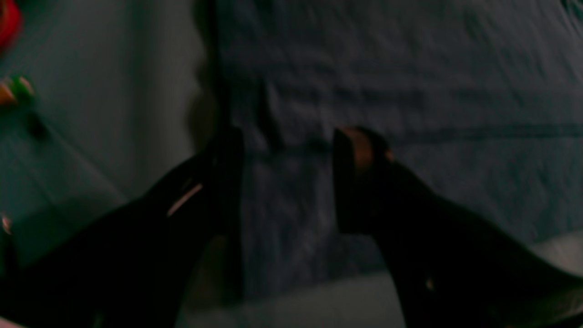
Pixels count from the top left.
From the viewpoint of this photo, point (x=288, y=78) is 18.2 cm away.
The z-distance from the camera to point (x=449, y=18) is 21.5 cm.
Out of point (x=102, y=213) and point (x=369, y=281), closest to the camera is point (x=102, y=213).
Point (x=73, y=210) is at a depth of 14.9 cm.
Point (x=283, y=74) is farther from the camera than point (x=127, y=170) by 2.5 cm.
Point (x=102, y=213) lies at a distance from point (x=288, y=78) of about 15.1 cm.
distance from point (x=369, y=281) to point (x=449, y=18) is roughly 23.1 cm
